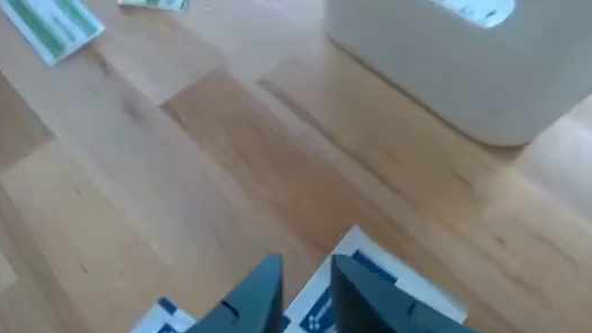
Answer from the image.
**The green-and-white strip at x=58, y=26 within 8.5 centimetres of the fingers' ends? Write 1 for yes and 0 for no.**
0

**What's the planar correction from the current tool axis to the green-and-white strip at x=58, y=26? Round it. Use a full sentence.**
The in-plane displacement from the gripper axis to the green-and-white strip at x=58, y=26 amounts to 0.13 metres left and 0.08 metres up.

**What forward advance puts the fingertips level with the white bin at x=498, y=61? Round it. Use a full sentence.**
Along the tool axis, the white bin at x=498, y=61 sits beyond the tool tip by 0.04 metres.

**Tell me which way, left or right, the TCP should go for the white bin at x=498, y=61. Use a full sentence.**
From the hand's current position, the white bin at x=498, y=61 is to the right.

